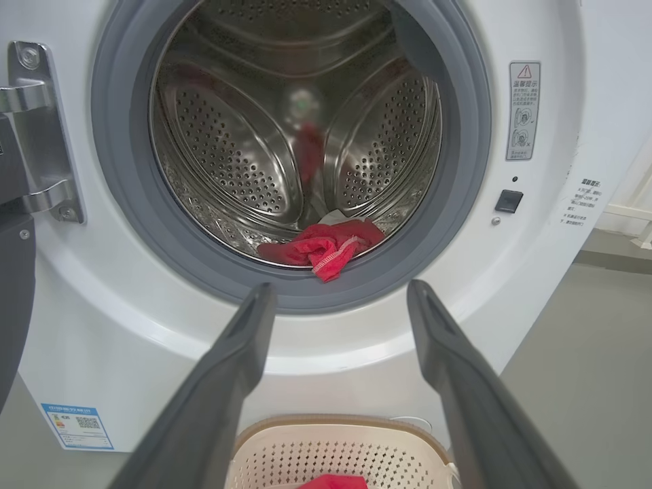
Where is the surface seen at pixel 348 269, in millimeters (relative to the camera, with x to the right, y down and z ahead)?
(28, 34, 411)

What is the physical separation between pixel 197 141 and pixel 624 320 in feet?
4.61

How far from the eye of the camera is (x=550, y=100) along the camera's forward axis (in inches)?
11.02

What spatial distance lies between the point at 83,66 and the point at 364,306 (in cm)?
33.5

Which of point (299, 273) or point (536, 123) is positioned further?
point (299, 273)

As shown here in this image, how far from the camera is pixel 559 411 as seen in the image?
2.266ft

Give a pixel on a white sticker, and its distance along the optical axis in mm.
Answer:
(77, 428), 439 mm

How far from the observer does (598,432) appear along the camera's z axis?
0.65m

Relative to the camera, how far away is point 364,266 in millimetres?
401

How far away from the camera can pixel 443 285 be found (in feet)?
1.23

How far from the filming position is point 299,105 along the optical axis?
0.62 meters

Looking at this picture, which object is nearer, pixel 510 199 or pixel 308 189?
pixel 510 199

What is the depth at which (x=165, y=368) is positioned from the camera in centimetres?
38.8

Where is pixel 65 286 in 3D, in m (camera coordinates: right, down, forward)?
(-0.253, 0.042, 0.324)

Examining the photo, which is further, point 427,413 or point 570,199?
point 427,413

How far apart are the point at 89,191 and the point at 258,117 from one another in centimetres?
38.3

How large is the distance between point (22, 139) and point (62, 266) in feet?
0.41

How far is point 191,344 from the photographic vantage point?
38.5 cm
